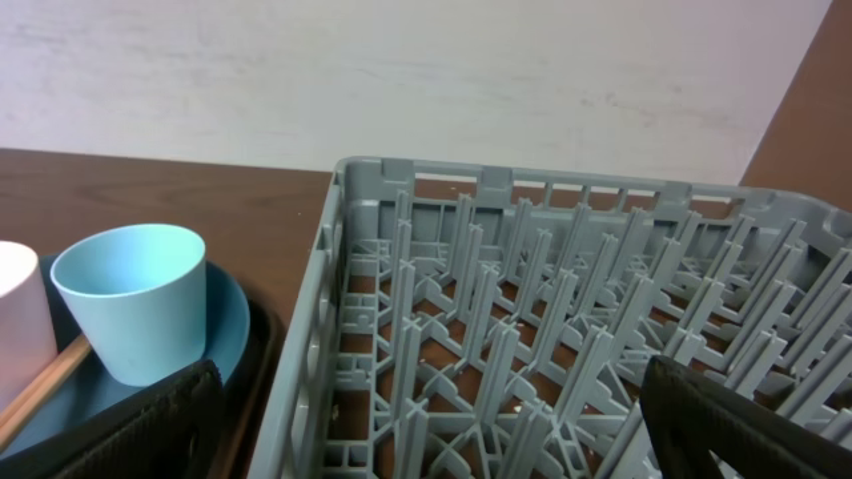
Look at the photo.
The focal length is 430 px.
<question>how far from the plate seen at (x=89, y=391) are the gripper tips right now
I need it in inches. Return JSON.</question>
<answer>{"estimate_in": 11}</answer>
<question>Looking at this frame, how far are the fingertips from the light-blue cup? I need it in inches. Return JSON.</question>
<answer>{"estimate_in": 10}</answer>
